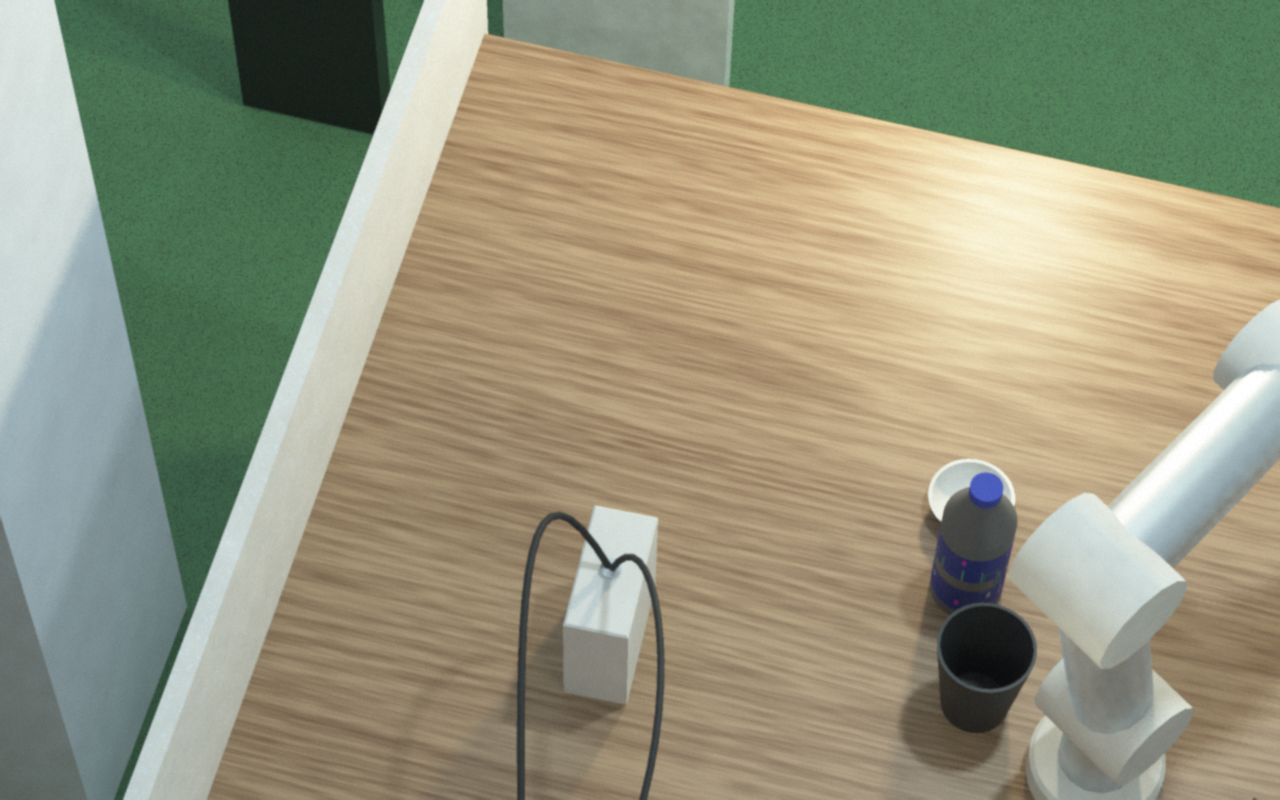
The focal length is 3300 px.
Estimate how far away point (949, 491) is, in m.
3.14
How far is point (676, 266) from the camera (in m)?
3.27
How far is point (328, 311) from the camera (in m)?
3.01
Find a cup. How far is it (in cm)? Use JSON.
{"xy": [983, 664], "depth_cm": 302.8}
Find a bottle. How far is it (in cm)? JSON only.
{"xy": [973, 545], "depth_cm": 295.9}
